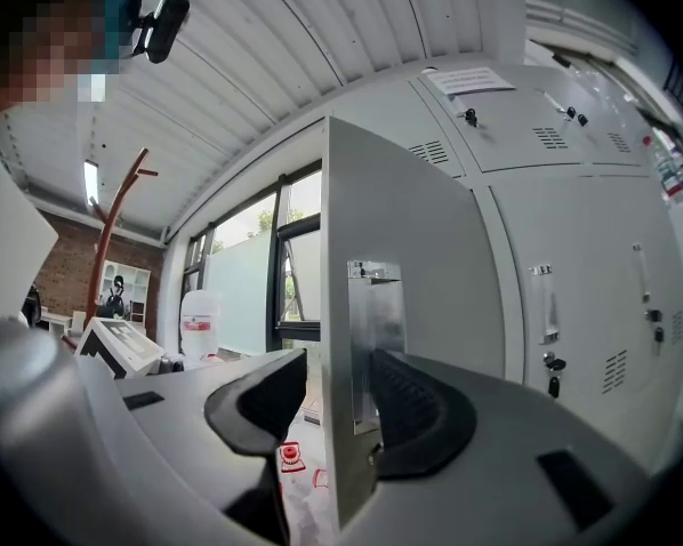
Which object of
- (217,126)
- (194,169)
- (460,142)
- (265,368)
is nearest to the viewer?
(265,368)

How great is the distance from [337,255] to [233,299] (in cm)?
203.3

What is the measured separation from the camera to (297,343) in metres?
1.361

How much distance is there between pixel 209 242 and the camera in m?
2.298

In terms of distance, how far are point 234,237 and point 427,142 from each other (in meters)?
2.327

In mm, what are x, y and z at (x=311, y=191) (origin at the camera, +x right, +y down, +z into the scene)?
(-286, -773, 1522)

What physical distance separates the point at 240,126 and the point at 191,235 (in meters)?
2.524

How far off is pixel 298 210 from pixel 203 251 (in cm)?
191.0

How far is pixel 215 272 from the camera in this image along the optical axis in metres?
2.049

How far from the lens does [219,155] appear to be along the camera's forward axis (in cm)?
152.1

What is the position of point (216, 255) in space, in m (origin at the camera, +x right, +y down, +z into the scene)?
(-1.774, -0.239, 2.123)

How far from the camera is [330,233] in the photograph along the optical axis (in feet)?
0.360

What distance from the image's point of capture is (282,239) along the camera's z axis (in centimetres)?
145.4

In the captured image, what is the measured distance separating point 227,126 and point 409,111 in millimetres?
1898

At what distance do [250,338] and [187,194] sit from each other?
243.0 cm

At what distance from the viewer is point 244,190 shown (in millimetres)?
1773

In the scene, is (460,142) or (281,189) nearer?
(460,142)

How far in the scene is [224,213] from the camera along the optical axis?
2.159m

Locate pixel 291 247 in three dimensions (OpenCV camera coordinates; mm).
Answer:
(-442, -228, 1489)

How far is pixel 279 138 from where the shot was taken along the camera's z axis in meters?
1.279

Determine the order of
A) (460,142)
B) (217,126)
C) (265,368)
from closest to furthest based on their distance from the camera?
(265,368), (460,142), (217,126)

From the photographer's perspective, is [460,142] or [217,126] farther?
[217,126]

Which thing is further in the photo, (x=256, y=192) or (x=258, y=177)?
(x=256, y=192)
